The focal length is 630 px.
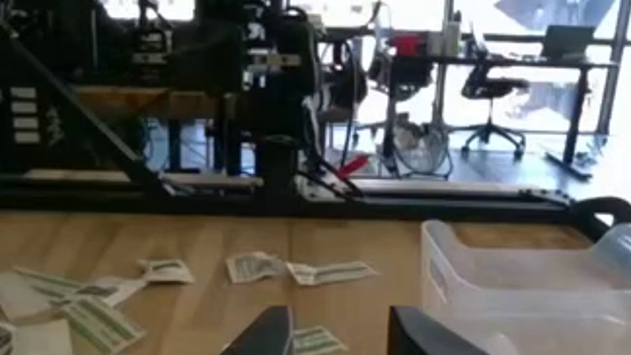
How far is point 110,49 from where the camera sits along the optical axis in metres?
1.861

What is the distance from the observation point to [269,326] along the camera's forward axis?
0.093 meters

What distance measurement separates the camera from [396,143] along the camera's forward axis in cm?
408.9

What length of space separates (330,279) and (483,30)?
12.848ft

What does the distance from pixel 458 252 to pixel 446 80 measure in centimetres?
376.4

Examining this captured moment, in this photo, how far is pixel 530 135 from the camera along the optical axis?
4.279m

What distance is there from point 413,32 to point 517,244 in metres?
3.556

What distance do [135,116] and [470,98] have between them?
2860 millimetres

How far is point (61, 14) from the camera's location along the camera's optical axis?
6.178 ft

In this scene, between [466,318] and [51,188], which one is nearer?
[466,318]

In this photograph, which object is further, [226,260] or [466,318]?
[226,260]

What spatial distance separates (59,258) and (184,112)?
1.126 m

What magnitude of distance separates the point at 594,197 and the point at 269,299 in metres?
0.441

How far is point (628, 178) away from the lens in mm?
3923

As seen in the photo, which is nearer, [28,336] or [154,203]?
[28,336]

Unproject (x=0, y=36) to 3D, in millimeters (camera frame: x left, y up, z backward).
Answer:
(344, 153, -693)

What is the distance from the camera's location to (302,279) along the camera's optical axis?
584 mm

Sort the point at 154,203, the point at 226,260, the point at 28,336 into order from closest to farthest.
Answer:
the point at 28,336, the point at 226,260, the point at 154,203

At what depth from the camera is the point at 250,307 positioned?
1.737 feet

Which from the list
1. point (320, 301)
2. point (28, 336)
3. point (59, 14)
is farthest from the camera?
point (59, 14)

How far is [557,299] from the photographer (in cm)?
40.4

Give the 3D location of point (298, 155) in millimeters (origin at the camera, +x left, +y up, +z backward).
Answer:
(21, 26, -765)

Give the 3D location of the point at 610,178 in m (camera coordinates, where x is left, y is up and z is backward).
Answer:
(-1.771, -0.012, -3.876)
